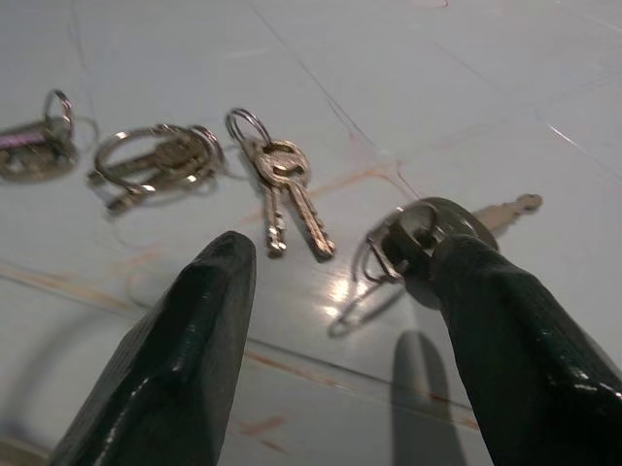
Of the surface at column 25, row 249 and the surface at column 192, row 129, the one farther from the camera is the surface at column 192, row 129.
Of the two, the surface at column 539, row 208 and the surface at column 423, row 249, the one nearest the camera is the surface at column 423, row 249.
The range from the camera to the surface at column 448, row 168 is 6.3 inches.
